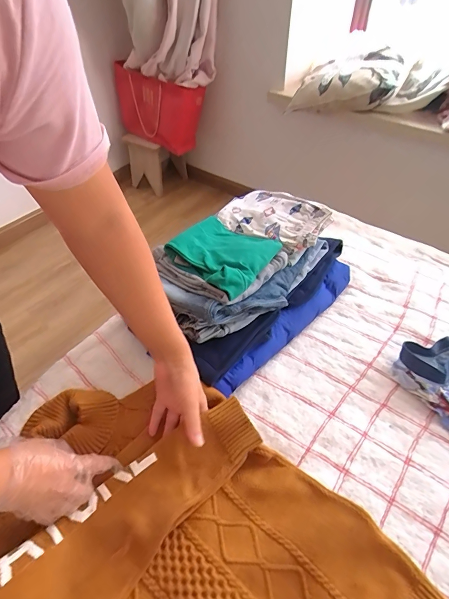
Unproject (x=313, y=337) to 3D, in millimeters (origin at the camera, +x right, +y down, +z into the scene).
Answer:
(162, 70, 657)

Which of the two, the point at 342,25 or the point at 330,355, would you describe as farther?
the point at 342,25

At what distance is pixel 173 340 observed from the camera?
0.46 meters

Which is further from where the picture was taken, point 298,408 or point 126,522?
point 298,408

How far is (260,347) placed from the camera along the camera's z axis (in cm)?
59.3

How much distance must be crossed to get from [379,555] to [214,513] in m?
0.20

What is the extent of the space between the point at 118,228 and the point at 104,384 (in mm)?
311

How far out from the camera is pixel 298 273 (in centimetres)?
65.2

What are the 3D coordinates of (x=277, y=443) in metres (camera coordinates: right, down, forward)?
(0.077, 0.211, 0.529)

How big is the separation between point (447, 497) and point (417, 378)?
168 millimetres

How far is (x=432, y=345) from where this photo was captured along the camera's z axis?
63.2 cm

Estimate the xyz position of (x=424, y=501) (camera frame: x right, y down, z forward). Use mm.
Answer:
(265, 268, 479)

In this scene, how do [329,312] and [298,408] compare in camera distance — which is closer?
[298,408]

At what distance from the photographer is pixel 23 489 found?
37.6 cm

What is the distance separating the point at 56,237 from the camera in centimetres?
144.9

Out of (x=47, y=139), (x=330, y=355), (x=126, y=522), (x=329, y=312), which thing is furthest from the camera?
(x=329, y=312)

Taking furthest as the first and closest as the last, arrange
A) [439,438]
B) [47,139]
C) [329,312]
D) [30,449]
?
[329,312] > [439,438] > [30,449] > [47,139]

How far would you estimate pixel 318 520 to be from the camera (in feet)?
1.47

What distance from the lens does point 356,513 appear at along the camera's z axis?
44.3 cm

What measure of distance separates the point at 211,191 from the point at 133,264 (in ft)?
5.29

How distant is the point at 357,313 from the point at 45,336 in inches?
48.19

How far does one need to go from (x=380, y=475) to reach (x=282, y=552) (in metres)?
0.17

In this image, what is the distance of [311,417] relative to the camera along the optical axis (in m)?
0.56
